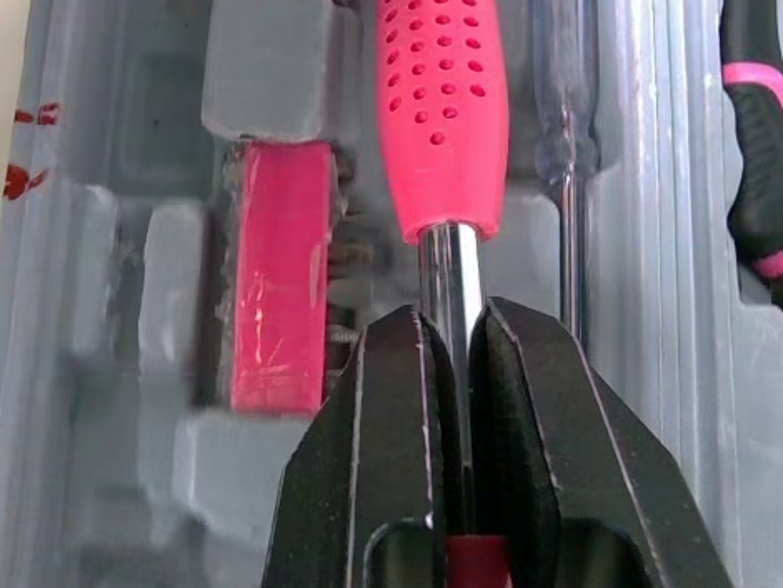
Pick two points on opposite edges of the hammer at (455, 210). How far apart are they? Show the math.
Physical size ≈ 1.6 cm
Opposite edges: (396, 210), (500, 210)
Size in the image = 500 − 396 = 104 px
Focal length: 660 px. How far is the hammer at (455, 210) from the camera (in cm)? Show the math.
Depth = focal length × physical size / size in the image = 660 × 1.6 / 104 = 10.2 cm
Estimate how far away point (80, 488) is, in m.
0.11
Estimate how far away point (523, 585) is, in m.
0.07
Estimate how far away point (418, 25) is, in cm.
11.2
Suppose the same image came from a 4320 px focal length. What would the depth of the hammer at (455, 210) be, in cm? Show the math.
Depth = focal length × physical size / size in the image = 4320 × 1.6 / 104 = 66.5 cm
